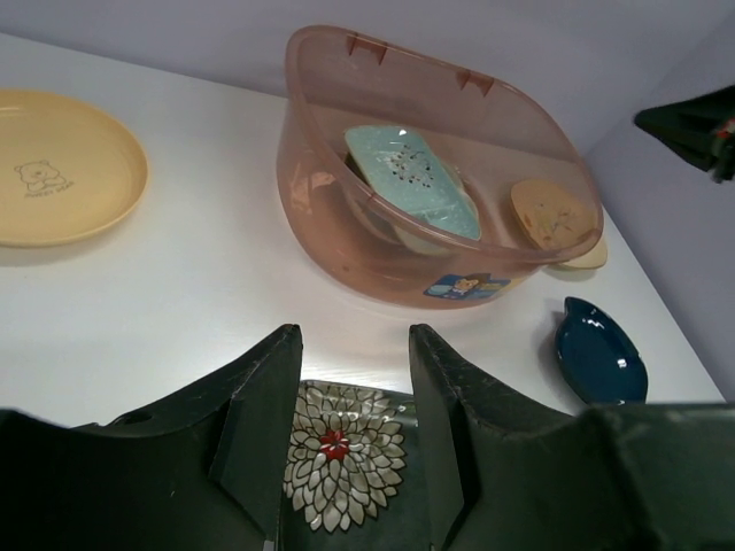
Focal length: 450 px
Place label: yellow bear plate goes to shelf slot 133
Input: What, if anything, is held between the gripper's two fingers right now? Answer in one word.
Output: Nothing
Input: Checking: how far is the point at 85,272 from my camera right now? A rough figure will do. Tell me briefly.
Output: 0.40 m.
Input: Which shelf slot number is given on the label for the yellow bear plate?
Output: The label gives shelf slot 133.
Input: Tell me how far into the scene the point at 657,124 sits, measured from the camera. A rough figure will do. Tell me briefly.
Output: Depth: 0.43 m.
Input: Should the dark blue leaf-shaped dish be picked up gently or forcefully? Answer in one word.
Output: Gently
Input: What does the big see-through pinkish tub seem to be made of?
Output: It seems to be made of translucent plastic.
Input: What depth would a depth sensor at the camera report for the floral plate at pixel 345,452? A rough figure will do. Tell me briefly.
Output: Approximately 0.40 m.
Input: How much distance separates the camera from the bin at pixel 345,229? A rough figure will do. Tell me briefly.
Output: 0.46 m, roughly.
